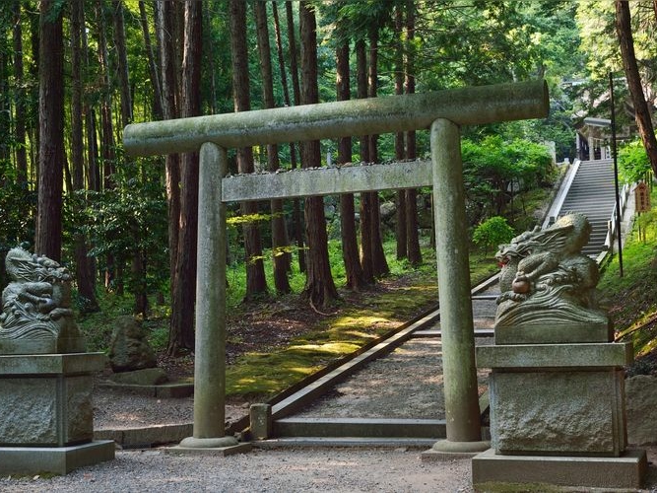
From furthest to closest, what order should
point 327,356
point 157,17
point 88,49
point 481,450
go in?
point 88,49, point 157,17, point 327,356, point 481,450

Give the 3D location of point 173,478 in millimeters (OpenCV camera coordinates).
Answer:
(-1471, 2207, 8208)

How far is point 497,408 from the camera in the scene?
273 inches

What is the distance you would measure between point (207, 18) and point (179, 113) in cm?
925

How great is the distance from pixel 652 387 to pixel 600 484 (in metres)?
2.50

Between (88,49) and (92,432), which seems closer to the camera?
(92,432)

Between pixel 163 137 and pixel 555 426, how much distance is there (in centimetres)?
592

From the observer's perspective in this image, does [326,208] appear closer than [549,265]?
No

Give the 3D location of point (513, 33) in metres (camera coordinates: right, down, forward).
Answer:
(5.51, -6.34, 25.67)

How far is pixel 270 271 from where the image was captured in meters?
34.7

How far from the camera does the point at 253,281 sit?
852 inches

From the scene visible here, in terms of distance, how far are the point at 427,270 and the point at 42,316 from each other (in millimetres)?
19271

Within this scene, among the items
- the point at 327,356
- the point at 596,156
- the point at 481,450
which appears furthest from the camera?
the point at 596,156

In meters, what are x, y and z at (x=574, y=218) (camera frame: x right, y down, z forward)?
(2.07, -0.24, 7.27)

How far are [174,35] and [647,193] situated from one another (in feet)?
42.2

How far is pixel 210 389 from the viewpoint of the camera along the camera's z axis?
9.94 meters

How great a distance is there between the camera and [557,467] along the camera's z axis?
6632 mm

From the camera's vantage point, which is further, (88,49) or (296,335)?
(88,49)

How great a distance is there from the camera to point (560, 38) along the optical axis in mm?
44521

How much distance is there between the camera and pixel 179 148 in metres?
10.5

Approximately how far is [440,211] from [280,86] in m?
27.1

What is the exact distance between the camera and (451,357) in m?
8.88

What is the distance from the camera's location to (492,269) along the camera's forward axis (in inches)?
1101
